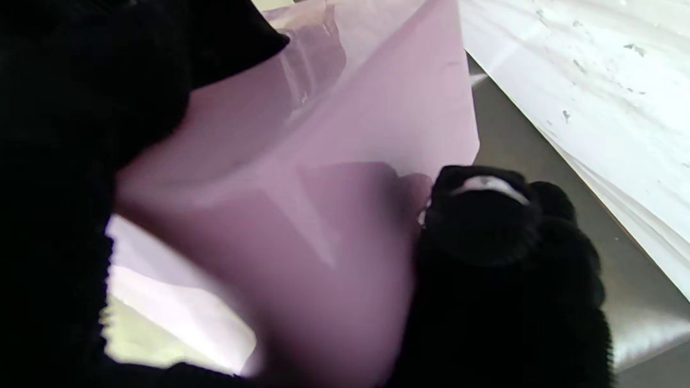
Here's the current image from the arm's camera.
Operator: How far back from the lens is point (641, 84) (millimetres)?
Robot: It's roughly 213 millimetres from the lens.
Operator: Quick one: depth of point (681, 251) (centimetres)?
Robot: Roughly 32 centimetres from the viewpoint.
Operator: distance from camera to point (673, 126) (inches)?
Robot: 8 inches or so.
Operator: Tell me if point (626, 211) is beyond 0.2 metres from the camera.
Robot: Yep
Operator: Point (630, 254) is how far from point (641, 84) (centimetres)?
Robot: About 28 centimetres, straight-line.
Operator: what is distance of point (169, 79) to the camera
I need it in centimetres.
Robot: Point (169, 79) sits about 7 centimetres away.
